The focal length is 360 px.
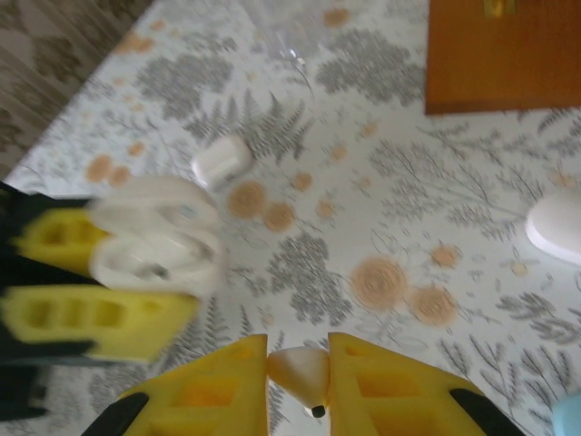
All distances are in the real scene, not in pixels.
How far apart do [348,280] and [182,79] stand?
1.103 ft

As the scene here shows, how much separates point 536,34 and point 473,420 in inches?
13.83

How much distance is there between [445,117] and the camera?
0.31m

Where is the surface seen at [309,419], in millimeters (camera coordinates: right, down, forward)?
(11, 142, 249)

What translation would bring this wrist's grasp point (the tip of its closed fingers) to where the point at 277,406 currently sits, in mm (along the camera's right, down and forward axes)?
(-13, 103, 166)

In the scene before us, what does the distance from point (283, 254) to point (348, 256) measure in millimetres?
56

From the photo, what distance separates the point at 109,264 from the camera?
0.13 metres

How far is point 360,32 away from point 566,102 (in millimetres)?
209

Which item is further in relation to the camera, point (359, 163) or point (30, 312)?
point (359, 163)

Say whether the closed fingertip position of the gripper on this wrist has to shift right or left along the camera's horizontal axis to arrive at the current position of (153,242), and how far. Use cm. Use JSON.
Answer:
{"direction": "left", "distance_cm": 5.0}

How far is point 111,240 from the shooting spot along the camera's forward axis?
0.13 m

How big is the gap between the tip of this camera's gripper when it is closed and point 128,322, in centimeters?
6.9

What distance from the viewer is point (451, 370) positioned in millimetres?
234

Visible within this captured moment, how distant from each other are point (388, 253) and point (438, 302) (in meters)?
0.05

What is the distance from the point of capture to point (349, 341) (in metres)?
0.09

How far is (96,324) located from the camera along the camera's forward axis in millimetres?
126

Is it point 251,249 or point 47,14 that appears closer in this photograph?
point 251,249

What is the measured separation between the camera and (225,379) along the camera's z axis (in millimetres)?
71

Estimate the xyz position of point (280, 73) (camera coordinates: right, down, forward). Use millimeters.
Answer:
(-14, -162, 396)

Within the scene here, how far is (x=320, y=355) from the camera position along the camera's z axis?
9.0cm

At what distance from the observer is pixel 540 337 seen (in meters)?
0.23

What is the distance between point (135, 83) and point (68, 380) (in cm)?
36.6

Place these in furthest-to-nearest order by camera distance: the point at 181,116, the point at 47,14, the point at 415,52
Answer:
1. the point at 47,14
2. the point at 181,116
3. the point at 415,52

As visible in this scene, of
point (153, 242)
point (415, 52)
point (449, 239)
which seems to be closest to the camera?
point (153, 242)

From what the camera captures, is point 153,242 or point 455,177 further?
point 455,177

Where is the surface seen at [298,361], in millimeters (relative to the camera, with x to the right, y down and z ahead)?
(1, 36, 89)

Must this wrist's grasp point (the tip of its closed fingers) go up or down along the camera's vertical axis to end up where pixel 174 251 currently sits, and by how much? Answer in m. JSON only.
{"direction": "up", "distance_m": 0.024}
